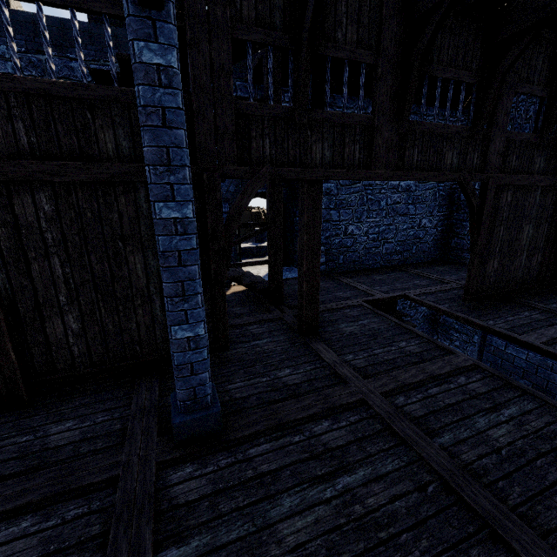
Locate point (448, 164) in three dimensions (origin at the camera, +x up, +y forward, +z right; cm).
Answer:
(233, 572, 350)

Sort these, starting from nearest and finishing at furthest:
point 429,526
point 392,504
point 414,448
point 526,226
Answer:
point 429,526 → point 392,504 → point 414,448 → point 526,226

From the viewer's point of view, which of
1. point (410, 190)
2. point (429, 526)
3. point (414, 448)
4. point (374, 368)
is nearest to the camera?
point (429, 526)

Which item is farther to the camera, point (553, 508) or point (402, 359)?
point (402, 359)

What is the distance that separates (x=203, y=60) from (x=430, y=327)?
13.6 meters

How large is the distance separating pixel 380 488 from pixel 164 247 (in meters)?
3.10

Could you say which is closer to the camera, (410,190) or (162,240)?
(162,240)

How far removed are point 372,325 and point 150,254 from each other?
4653 mm

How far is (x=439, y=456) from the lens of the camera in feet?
9.73

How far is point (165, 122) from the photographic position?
7.82 ft

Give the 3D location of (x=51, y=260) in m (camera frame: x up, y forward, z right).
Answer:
(0.24, 3.68, -2.99)

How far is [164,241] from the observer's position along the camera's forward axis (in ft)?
8.57

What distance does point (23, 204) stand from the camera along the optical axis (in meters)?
3.43

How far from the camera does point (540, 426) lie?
3.37 metres

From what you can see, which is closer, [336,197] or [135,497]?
[135,497]

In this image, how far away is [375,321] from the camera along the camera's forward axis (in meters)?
6.33

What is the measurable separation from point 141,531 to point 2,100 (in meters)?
4.65

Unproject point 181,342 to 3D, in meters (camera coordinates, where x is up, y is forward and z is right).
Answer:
(-0.67, 2.91, -1.01)

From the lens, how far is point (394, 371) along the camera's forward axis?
4.50 metres

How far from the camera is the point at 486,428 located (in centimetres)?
336

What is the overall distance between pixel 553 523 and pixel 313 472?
2038 mm

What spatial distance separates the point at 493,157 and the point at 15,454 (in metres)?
9.39

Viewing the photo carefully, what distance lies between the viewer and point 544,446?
3.11 meters
